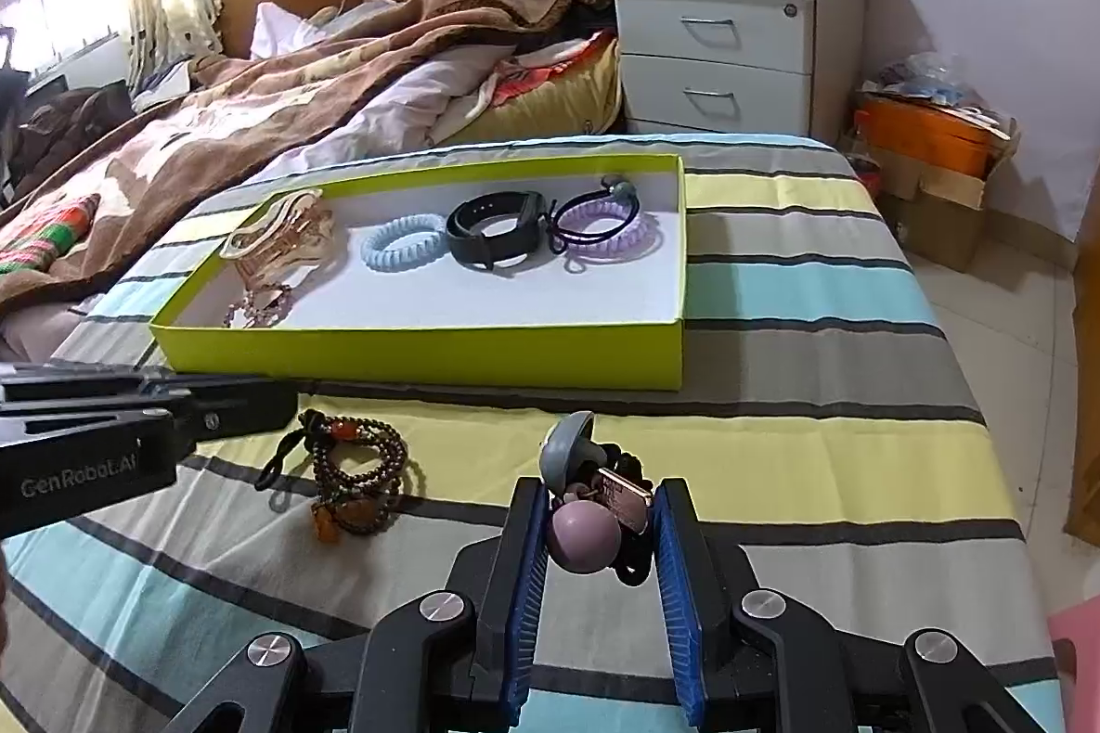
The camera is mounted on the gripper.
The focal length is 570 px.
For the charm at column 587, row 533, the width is 2.1 cm.
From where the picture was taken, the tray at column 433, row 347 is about 21.4 cm away.
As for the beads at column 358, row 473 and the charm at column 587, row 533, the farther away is the beads.
